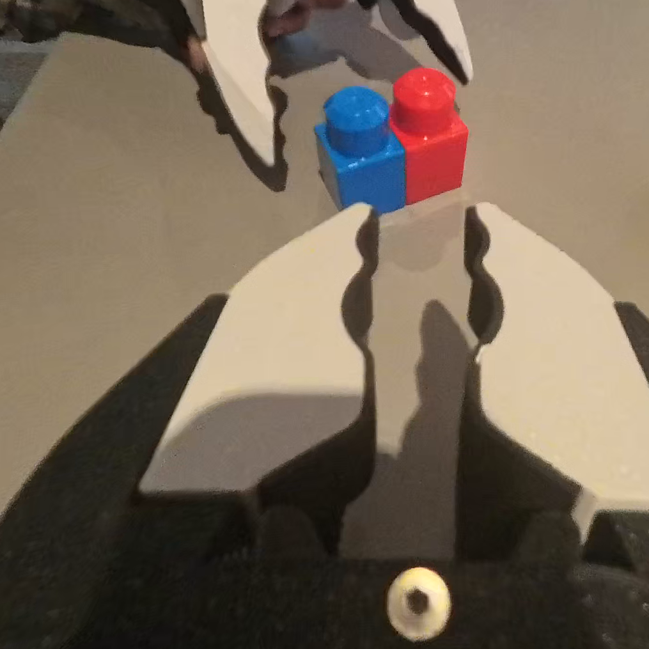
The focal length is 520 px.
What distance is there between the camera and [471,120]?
0.266 meters

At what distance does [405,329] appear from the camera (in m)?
0.214

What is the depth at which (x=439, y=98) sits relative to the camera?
19.7 cm

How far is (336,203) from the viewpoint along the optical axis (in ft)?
0.793

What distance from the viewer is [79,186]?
0.275 meters

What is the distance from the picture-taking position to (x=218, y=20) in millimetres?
210

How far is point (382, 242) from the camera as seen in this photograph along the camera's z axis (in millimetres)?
236
